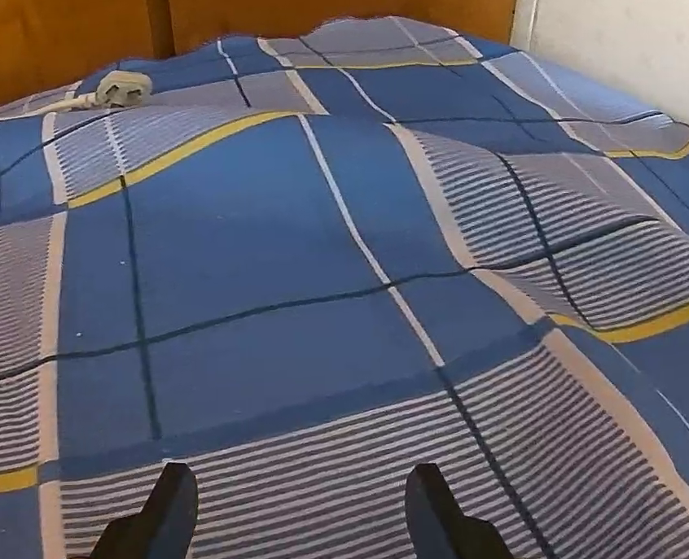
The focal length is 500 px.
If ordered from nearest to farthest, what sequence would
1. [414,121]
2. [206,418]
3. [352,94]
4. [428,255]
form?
[206,418], [428,255], [414,121], [352,94]

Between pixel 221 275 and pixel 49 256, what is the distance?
85mm

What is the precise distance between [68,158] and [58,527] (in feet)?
0.647

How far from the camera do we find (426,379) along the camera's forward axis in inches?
6.30

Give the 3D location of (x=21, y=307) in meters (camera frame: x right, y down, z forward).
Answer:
(-0.132, 0.008, 0.175)

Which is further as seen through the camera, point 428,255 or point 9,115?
point 9,115

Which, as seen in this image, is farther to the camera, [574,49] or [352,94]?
[574,49]

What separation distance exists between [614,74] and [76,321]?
49.6 cm

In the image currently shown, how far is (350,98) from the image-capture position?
12.83 inches

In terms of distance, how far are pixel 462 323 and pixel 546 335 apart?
1.22 inches

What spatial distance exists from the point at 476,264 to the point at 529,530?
0.379 ft

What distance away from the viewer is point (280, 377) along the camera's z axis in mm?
158

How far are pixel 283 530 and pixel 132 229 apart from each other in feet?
0.501

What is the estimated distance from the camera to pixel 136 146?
235mm

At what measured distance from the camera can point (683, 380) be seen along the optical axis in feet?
0.530

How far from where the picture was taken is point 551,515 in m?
0.121

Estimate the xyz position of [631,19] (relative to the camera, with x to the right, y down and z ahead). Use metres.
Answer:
(0.274, -0.253, 0.371)

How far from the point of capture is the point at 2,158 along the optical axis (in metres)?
0.239

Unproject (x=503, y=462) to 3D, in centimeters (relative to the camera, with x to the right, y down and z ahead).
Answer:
(4.8, 5.3, 13.7)

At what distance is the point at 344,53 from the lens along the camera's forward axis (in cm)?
40.2

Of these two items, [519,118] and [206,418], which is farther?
[519,118]

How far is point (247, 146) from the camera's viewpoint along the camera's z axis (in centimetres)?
22.5

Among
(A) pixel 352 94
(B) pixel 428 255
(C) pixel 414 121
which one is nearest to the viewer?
(B) pixel 428 255
